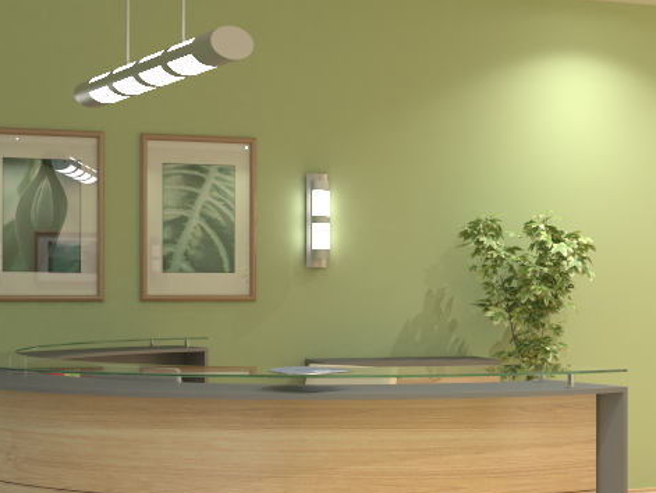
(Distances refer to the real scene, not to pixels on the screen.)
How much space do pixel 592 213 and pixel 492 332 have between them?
1.07m

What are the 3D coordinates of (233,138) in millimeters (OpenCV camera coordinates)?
(-570, -652, 7556)

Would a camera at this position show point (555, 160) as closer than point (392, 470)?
No

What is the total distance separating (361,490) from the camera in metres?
3.90

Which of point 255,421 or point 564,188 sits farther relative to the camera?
point 564,188

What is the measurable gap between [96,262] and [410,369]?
3650 millimetres

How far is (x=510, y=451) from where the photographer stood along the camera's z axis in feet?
13.0

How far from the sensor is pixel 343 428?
3.91 m

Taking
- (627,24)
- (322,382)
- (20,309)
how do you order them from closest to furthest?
1. (322,382)
2. (20,309)
3. (627,24)

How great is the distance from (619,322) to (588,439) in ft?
14.2

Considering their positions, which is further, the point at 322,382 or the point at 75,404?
the point at 322,382

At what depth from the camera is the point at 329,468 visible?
3.90 meters

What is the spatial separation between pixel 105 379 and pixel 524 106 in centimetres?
441

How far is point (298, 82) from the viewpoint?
7.70 meters

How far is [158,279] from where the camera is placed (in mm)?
7425

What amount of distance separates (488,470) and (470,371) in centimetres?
32

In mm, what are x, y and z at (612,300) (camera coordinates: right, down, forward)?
(1918, 362, 8241)

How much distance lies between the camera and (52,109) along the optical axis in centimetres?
730

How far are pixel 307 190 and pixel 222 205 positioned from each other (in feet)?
1.76

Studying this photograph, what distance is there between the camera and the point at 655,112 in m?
8.38

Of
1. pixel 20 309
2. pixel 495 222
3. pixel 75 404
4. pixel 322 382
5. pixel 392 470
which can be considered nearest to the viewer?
pixel 392 470

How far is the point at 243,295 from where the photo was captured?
7.54 m

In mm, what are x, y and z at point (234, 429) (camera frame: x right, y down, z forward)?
(-297, 585, 3946)
